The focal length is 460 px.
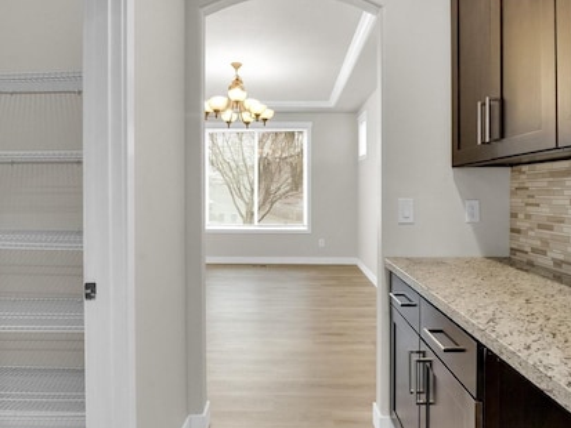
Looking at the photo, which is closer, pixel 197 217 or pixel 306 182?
pixel 197 217

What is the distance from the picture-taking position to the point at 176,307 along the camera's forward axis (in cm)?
216

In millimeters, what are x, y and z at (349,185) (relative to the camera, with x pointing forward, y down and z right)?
(7597, -484, 1064)

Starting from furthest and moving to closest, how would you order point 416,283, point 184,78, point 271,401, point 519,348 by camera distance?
point 271,401, point 184,78, point 416,283, point 519,348

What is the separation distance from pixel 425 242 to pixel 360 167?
16.8 ft

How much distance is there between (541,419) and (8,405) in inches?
95.2

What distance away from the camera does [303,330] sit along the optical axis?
403cm

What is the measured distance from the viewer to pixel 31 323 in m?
2.21

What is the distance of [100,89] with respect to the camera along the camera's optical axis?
4.64ft

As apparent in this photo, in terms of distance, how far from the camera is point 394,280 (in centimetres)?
217

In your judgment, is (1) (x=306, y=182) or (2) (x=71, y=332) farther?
(1) (x=306, y=182)

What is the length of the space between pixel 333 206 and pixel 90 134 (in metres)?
6.34

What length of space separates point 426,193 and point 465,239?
0.96 ft

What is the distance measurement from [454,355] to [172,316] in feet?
3.99

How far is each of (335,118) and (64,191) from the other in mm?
5684

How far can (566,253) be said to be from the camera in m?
1.82

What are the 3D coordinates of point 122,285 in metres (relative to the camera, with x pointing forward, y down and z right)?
(1.48, 0.22, -0.52)

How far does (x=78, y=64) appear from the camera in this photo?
7.74ft

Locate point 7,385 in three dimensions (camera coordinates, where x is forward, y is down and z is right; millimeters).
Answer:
(2402, 874, -1419)

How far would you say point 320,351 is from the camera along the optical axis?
3.53m

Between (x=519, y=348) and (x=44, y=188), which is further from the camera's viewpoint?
(x=44, y=188)

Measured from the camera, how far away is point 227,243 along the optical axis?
7.68m

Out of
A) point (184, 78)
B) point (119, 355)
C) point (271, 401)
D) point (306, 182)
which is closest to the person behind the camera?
point (119, 355)
